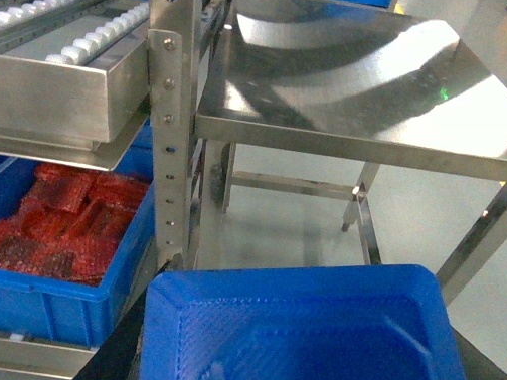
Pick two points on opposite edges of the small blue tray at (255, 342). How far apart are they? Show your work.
Physical size ~ 4.8 cm
Opposite edges: (142, 342), (455, 342)
Size in pixels = 455 - 142 = 313 px
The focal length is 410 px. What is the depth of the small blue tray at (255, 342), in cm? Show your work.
Distance = focal length * physical size / size in pixels = 410 * 4.8 / 313 = 6.3 cm
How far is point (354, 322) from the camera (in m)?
0.061
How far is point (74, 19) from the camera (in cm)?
75.0
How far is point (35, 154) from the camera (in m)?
0.390
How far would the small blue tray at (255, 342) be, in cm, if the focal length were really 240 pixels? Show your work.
Distance = focal length * physical size / size in pixels = 240 * 4.8 / 313 = 3.7 cm
